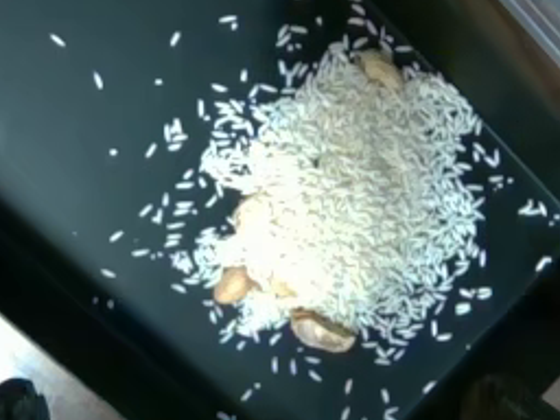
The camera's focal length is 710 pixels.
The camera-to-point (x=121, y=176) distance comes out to 278 millimeters.
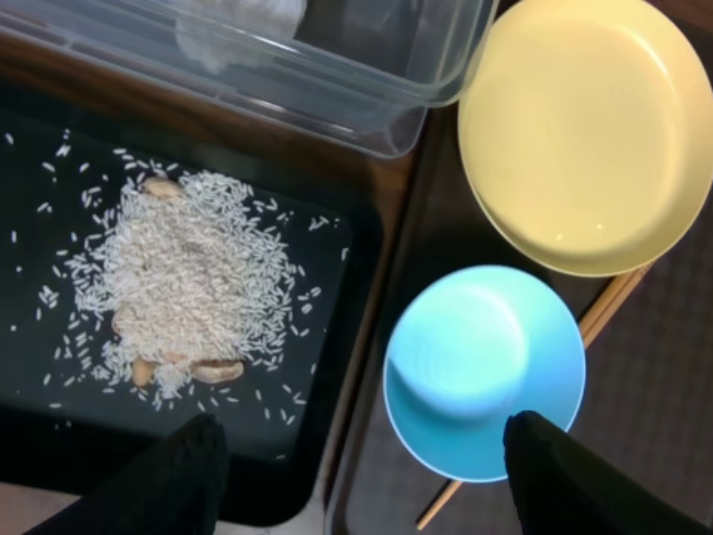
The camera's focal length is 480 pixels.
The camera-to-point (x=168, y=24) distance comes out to 224 millimeters.
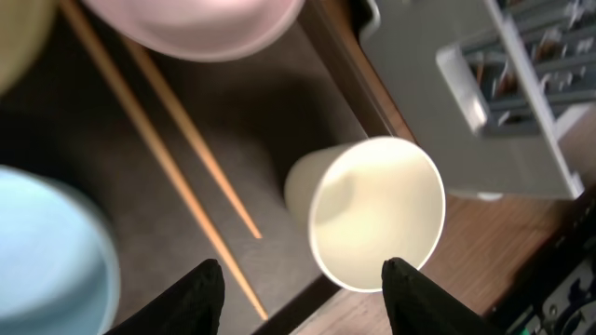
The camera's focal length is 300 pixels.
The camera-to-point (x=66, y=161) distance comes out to 176 millimeters.
